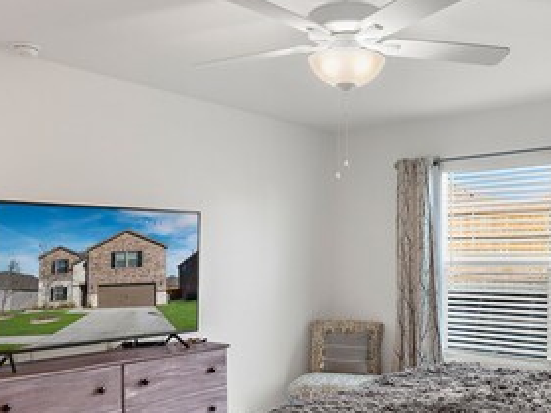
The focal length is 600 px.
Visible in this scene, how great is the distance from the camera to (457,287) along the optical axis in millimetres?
4661

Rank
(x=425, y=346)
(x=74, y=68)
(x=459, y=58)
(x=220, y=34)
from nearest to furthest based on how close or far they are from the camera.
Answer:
(x=459, y=58) → (x=220, y=34) → (x=74, y=68) → (x=425, y=346)

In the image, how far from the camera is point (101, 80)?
12.7ft

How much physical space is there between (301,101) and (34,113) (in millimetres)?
1779

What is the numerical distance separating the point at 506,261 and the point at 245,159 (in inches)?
84.8

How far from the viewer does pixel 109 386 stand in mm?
3268

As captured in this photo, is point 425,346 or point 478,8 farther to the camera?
point 425,346

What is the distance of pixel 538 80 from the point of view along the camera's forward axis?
3718 mm

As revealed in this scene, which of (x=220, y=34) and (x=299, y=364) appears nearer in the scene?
(x=220, y=34)

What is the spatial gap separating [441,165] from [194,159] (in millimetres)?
1959

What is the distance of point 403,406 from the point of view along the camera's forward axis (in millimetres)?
2112

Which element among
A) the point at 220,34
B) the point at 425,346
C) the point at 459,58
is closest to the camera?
the point at 459,58

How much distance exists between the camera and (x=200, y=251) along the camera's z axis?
422cm

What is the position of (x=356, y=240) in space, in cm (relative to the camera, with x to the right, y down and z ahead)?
(73, 31, 520)

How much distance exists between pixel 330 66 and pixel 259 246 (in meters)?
2.60

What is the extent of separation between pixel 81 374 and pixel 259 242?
195 cm

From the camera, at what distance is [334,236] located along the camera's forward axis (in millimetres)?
5375

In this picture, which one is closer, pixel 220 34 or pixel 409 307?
pixel 220 34

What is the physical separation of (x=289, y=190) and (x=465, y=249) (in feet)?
5.01

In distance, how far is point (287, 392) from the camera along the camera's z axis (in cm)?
483

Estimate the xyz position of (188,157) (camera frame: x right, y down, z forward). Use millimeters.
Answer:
(-597, -332, 4324)

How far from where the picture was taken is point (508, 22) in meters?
2.84

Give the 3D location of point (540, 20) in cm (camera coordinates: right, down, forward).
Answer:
(126, -87, 281)
